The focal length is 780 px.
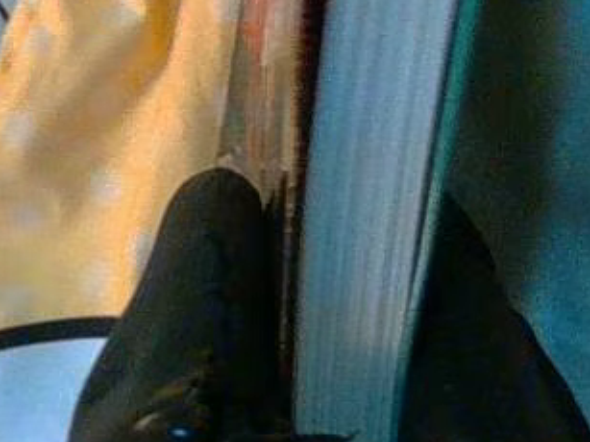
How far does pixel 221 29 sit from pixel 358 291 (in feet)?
0.431

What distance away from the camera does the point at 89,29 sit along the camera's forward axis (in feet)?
0.643

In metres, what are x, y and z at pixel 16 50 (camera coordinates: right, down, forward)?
(-0.076, -0.046, 0.205)

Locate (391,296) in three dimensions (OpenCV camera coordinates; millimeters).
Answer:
(8, 6, 63)

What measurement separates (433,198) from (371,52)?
12 mm

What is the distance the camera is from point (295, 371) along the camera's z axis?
66 mm

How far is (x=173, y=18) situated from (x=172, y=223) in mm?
124

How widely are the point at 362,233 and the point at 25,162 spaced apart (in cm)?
16.3

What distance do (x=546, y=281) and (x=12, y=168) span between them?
15.0 cm

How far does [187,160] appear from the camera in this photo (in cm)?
18.7

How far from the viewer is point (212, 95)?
18.5 centimetres

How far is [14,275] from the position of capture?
0.674 feet

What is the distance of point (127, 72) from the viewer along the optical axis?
0.197 m

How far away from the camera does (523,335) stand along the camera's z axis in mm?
69

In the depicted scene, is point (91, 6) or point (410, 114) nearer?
point (410, 114)

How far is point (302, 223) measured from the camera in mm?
63

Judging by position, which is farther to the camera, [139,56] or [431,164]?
[139,56]

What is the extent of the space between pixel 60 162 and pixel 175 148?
1.42 inches

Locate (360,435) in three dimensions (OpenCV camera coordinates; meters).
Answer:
(0.005, 0.017, 0.066)

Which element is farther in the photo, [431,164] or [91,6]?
[91,6]

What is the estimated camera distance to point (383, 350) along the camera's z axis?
0.065 meters
